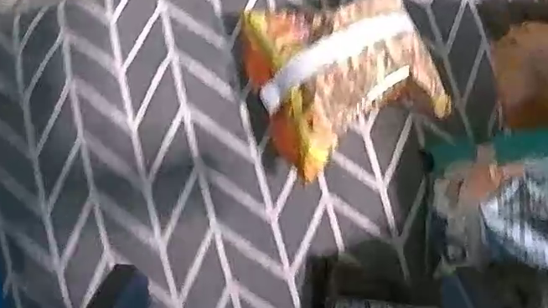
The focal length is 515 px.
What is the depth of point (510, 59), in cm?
19.8
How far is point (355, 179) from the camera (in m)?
0.243
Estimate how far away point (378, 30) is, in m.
0.202
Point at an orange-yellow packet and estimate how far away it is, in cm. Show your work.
Location: (346, 77)
Endpoints: (263, 104), (419, 34)
Apparent size = √((419 - 263)² + (104 - 34)²) = 171 px
Actual size ≈ 7.2 cm
Distance = focal length × actual size / apparent size = 515 × 7.2 / 171 = 21.7 cm
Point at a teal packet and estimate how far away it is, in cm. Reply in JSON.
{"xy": [531, 211], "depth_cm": 18.3}
